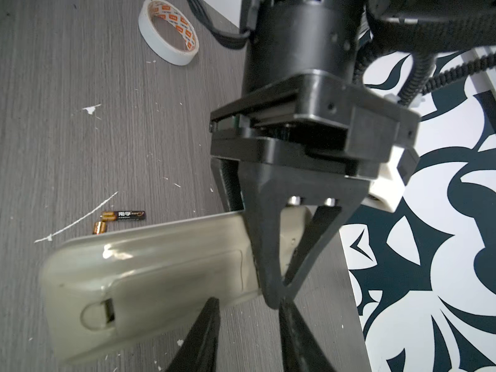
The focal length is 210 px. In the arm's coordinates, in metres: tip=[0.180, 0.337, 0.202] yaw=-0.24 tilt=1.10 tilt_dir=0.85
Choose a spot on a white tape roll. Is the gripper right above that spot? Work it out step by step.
White tape roll: pixel (172, 17)
Going straight down, the gripper lands at: (230, 306)
Error right in the picture ≈ -0.029 m
Error up in the picture ≈ 0.415 m
Picture right, in the arm's axes = (cos(yaw), sin(yaw)) = (cos(-0.24), sin(-0.24)) = (0.971, -0.238)
Picture up, in the arm's axes = (-sin(yaw), cos(yaw)) = (0.238, 0.971)
Move = error right · picture right + error up · picture up = -0.029 · (0.971, -0.238) + 0.415 · (0.238, 0.971) = (0.071, 0.410) m
New position = tip + move = (0.180, 0.337) + (0.071, 0.410) = (0.251, 0.747) m
Distance to move = √(0.071² + 0.410²) = 0.416 m
Lined up (within 0.02 m)? 0.416 ≥ 0.02, so no
